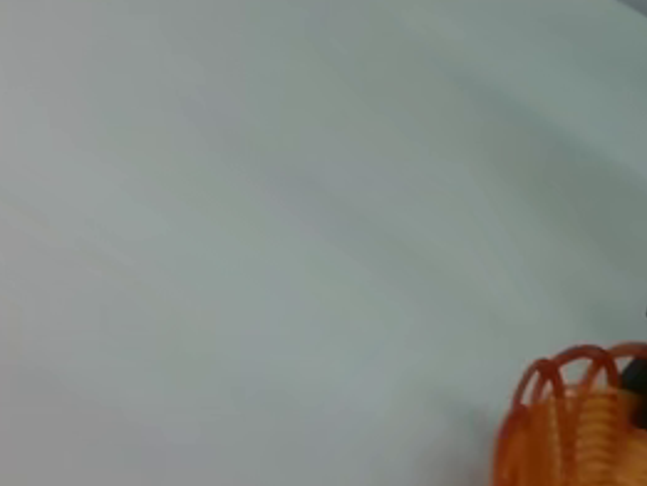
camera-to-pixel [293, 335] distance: 46.6 cm
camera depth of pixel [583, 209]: 62.2 cm
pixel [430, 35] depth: 71.7 cm
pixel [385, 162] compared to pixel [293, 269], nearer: pixel [293, 269]
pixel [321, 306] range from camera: 48.5 cm
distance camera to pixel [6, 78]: 53.1 cm
